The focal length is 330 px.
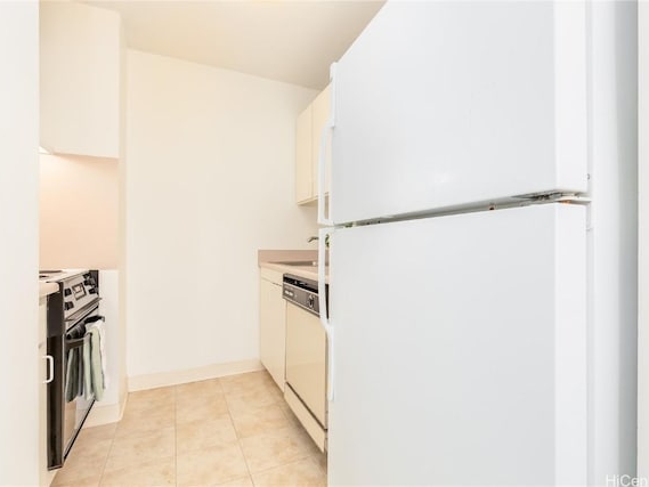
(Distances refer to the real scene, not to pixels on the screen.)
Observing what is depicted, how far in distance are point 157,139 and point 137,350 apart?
1573 mm

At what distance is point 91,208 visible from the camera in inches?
80.6

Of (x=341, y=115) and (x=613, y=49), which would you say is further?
(x=341, y=115)

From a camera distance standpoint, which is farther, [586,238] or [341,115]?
[341,115]

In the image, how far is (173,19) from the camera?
214 cm

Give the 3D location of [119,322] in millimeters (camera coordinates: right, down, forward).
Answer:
(-1263, 486, 2087)

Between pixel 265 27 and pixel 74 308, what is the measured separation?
199 centimetres

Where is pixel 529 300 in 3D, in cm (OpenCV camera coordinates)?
(30, 8, 48)

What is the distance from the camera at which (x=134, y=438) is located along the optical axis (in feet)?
6.07

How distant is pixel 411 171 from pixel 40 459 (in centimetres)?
161

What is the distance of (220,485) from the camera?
1.48 metres

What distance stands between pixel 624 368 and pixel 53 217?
2571 millimetres

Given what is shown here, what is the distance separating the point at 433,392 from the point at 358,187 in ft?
1.84

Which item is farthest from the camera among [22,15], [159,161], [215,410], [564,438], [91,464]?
[159,161]

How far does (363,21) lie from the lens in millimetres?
2111

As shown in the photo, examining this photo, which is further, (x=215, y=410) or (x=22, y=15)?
(x=215, y=410)

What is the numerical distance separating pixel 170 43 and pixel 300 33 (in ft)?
3.08

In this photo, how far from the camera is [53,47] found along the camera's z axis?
1950 mm

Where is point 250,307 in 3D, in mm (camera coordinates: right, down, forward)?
(-617, 536, 2800)

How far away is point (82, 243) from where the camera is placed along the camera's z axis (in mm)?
2035

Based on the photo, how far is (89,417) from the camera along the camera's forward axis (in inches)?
78.5

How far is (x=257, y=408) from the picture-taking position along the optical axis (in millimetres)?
2163

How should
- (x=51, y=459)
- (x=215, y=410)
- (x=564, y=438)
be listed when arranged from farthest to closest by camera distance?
(x=215, y=410), (x=51, y=459), (x=564, y=438)
